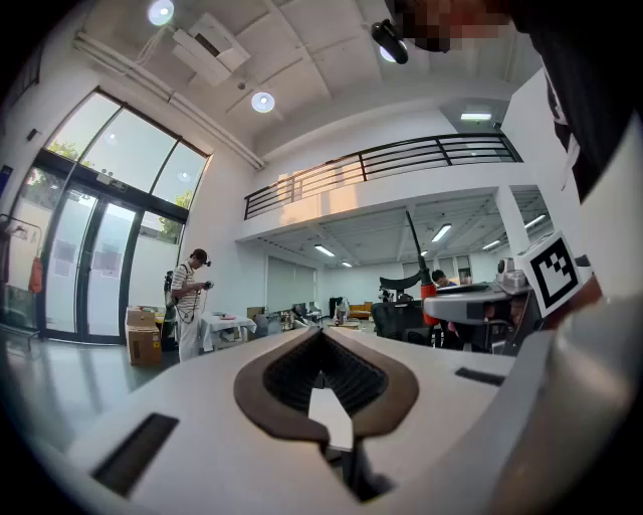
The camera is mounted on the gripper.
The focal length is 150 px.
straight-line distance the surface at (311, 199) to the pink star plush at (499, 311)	Not in the image.
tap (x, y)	No tap in view.
